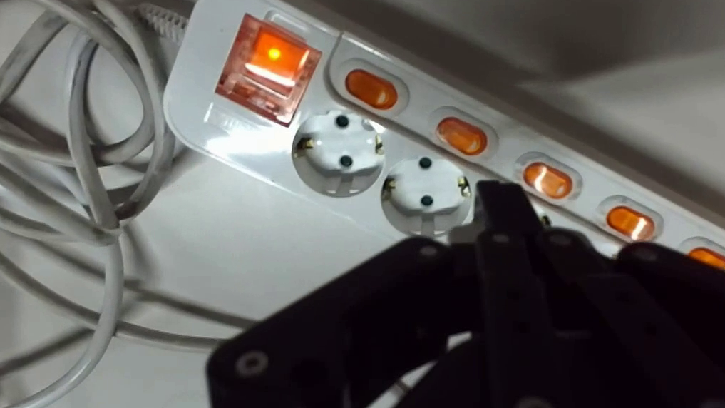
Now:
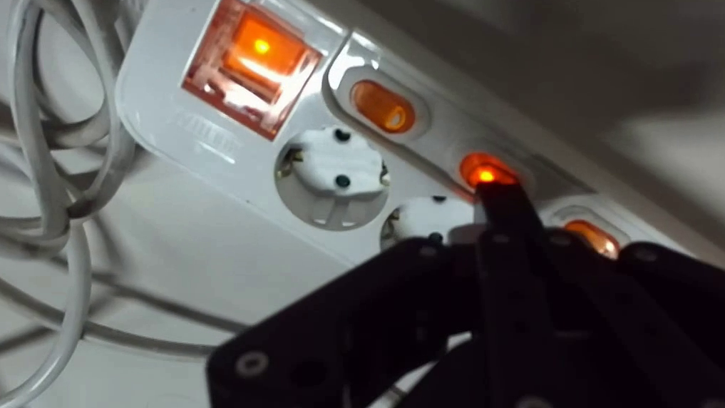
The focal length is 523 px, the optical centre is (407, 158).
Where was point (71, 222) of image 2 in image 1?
[120, 221]
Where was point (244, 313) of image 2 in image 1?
[257, 309]
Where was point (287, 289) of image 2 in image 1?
[295, 282]
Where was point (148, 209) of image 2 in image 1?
[174, 216]
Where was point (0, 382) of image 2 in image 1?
[29, 396]
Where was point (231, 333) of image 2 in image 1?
[245, 329]
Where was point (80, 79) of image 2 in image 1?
[121, 106]
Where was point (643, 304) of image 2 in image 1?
on the gripper
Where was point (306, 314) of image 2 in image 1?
on the gripper
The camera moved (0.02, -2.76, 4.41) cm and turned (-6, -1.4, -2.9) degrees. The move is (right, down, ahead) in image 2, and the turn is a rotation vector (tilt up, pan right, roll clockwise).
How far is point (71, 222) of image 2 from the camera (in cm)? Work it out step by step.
Same point in image 1: (120, 221)
Lens distortion: small
Without the rotation = (120, 221) rotated by (6, 1.4, 2.9) degrees = (137, 152)
Disparity in y = 152 - 222 = -70 px
Pixels from centre = 152 - 158 = -6 px
Depth = (focal length · move down - pixels from centre · move ahead) / disparity = (523 · (-2.76) - (-6) · 4.41) / (-70) = (-1443.48 - (-26.46)) / (-70) = -1417.02 / (-70) = 20.2 cm
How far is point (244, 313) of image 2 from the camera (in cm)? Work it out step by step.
Same point in image 1: (257, 309)
Lens distortion: small
Without the rotation = (257, 309) rotated by (6, 1.4, 2.9) degrees = (268, 243)
Disparity in y = 243 - 313 = -70 px
Pixels from centre = 243 - 158 = 85 px
Depth = (focal length · move down - pixels from centre · move ahead) / disparity = (523 · (-2.76) - 85 · 4.41) / (-70) = (-1443.48 - 374.85) / (-70) = -1818.33 / (-70) = 26.0 cm
